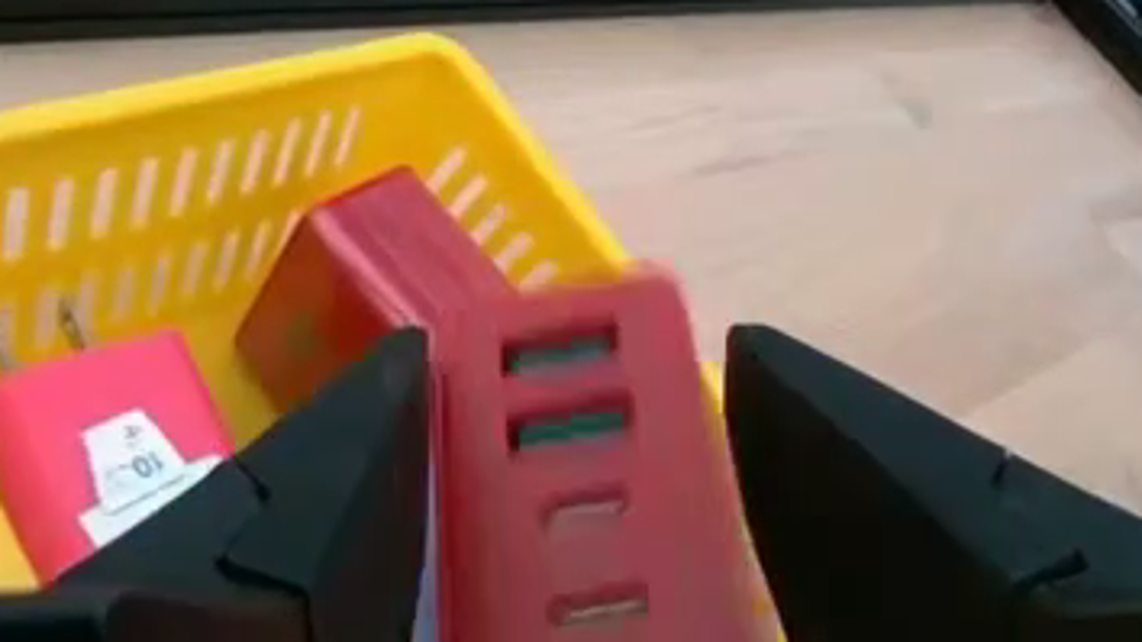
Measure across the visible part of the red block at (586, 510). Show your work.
Actual size ≈ 2.6 cm
Endpoints: (441, 531), (732, 491)
Apparent size = √((732 - 441)² + (531 - 491)²) = 294 px
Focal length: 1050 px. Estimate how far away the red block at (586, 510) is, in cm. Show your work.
Distance = focal length × actual size / apparent size = 1050 × 2.6 / 294 = 9.3 cm
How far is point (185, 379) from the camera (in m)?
0.159
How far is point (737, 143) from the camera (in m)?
0.331
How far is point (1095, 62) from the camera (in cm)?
52.9
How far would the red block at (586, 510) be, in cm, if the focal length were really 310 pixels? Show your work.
Distance = focal length × actual size / apparent size = 310 × 2.6 / 294 = 2.7 cm
